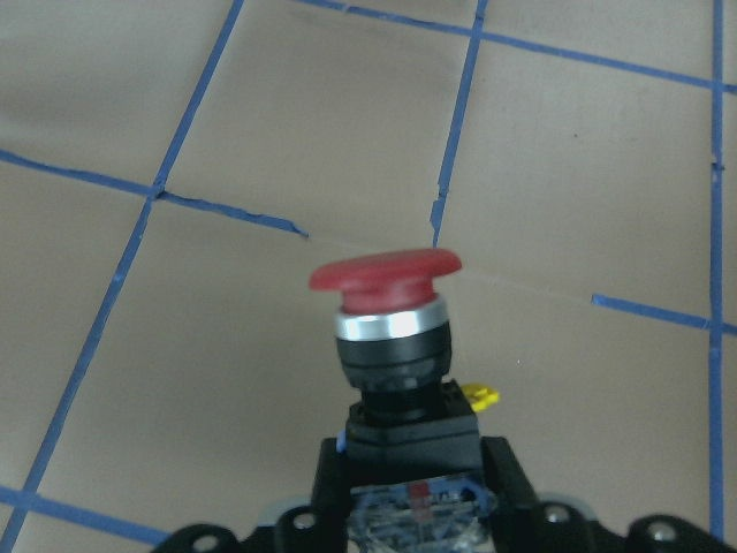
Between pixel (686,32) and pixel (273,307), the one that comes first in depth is pixel (273,307).
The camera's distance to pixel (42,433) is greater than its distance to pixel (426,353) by 253 millimeters.
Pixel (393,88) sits 507 millimeters from the camera.
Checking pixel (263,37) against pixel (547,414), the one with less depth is pixel (547,414).
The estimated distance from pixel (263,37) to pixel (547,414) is 433 millimeters.
